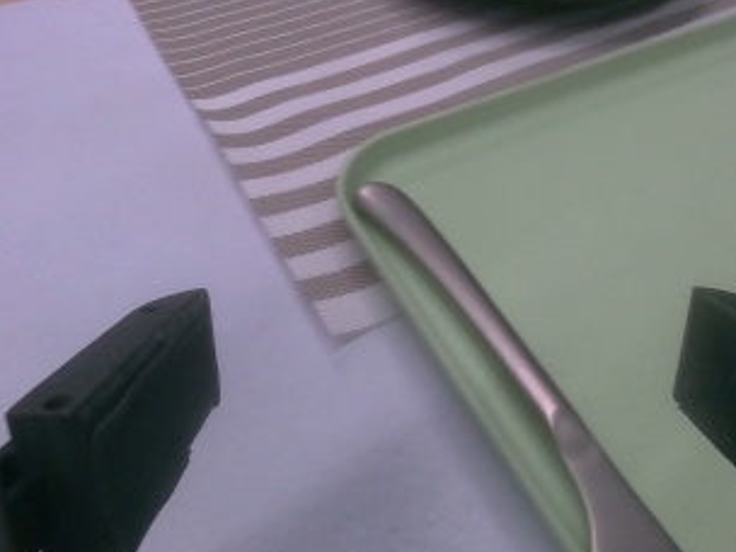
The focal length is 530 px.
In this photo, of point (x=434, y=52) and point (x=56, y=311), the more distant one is point (x=434, y=52).
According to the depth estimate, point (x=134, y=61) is 10.7 in from the camera.
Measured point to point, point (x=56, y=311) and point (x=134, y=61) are 6.0 in apart.
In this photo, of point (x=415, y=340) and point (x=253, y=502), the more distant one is point (x=415, y=340).
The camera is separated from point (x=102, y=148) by 9.1 in.
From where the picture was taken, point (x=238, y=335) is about 6.8 in away.
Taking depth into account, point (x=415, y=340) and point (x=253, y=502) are 2.6 in apart.
